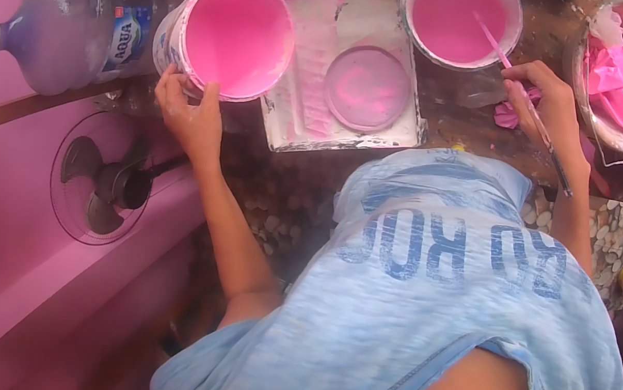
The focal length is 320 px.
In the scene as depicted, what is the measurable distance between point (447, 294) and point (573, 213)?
0.216m

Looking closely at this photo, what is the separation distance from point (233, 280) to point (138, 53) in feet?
1.576

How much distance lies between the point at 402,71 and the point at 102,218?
1082mm

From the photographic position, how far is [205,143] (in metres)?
0.354

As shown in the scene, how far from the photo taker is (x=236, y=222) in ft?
1.264

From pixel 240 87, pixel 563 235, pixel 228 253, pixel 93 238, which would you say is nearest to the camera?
pixel 563 235

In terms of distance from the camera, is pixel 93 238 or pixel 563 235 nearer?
pixel 563 235

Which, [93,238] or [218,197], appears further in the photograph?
[93,238]

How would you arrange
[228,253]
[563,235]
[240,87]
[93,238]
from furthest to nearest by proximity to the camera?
1. [93,238]
2. [240,87]
3. [228,253]
4. [563,235]

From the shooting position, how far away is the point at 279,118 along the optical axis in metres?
0.604

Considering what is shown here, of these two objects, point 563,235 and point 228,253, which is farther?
point 228,253

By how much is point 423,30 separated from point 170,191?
116.1cm

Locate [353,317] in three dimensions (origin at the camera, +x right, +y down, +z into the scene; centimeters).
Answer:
(2.7, 8.2, 19.9)

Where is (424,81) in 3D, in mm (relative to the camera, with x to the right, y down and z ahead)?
(204, -203, 522)

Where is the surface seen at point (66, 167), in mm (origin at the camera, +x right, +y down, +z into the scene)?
(-763, -60, 764)

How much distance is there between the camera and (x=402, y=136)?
1.731ft

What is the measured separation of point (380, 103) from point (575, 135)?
331 millimetres

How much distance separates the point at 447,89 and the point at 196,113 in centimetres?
42.4

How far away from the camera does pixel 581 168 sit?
25.6 cm

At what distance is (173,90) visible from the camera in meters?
0.348

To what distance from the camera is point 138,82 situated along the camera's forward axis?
70.5cm

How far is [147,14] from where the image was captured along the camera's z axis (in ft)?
1.602

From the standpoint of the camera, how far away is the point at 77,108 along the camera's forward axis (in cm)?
76.7
